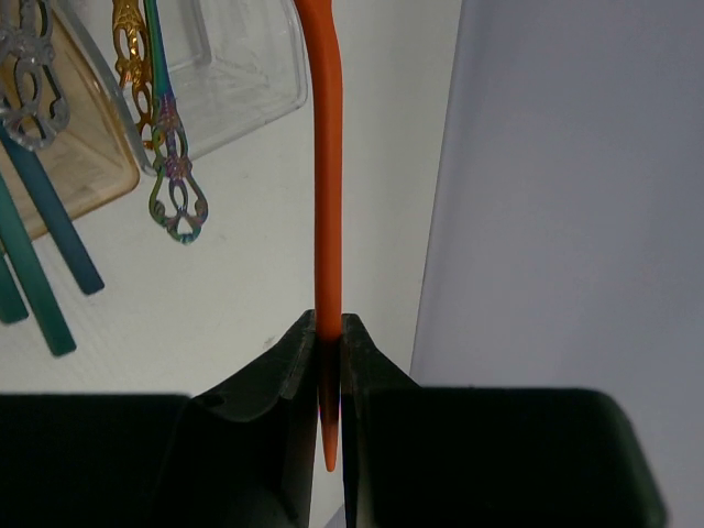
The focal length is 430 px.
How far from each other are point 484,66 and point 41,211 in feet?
1.32

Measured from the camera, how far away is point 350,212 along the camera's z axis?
0.38 metres

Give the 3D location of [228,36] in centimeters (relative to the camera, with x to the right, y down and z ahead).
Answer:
(-6.0, -11.8, 21.5)

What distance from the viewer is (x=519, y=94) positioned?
40.1 cm

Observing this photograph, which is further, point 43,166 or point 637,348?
point 637,348

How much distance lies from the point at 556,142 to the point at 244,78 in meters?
0.30

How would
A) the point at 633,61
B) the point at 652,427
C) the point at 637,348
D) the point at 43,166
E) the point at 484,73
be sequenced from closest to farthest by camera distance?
the point at 43,166
the point at 633,61
the point at 484,73
the point at 637,348
the point at 652,427

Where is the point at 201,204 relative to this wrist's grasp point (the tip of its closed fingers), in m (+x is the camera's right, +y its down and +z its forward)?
(-0.048, -0.041, 0.008)

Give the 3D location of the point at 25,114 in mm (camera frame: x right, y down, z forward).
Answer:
(-85, -41, 111)

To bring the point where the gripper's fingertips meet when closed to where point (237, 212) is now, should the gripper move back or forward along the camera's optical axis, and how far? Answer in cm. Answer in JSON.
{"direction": "forward", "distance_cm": 12.7}

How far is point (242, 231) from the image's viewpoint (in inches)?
11.29

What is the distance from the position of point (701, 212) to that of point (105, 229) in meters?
0.44

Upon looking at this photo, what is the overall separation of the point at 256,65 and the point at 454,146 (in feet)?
0.95

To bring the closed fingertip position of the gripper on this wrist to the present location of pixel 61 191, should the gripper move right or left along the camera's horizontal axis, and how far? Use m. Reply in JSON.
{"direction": "left", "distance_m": 0.084}

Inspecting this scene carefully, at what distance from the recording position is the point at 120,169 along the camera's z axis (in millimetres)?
141

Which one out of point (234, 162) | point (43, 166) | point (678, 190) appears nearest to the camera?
point (43, 166)

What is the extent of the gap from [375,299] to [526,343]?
0.748 ft

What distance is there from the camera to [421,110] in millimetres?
390

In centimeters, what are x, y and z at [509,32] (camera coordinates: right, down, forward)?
(14.4, -21.1, 37.7)

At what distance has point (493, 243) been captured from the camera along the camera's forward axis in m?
0.52

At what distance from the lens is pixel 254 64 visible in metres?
0.23

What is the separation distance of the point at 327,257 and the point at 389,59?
26.8 centimetres

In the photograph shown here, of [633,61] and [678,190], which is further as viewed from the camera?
[678,190]

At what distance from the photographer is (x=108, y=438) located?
0.03 m

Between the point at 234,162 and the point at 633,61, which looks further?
the point at 633,61

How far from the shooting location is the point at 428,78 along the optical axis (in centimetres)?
37.4

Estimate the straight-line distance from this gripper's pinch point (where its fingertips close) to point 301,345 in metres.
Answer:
0.04
